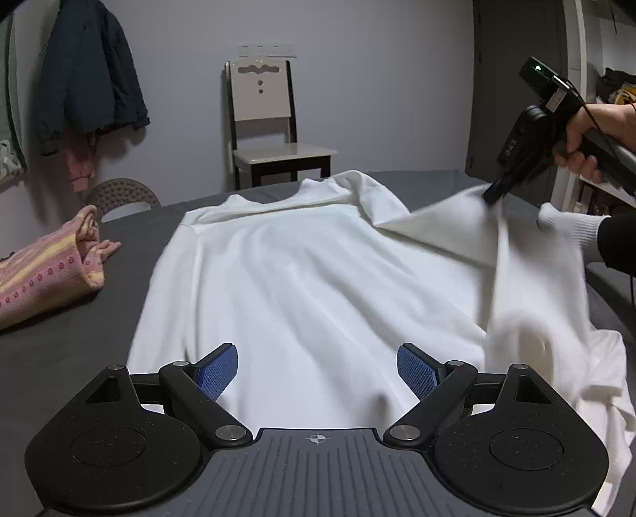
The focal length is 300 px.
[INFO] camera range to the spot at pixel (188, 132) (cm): 130
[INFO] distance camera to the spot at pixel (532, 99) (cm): 157
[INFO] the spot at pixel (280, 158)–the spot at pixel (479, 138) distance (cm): 202
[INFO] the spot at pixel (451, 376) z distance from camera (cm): 9
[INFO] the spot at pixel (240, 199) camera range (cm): 43
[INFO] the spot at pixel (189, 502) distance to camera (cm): 4
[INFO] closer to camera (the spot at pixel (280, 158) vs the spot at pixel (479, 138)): spot at pixel (280, 158)
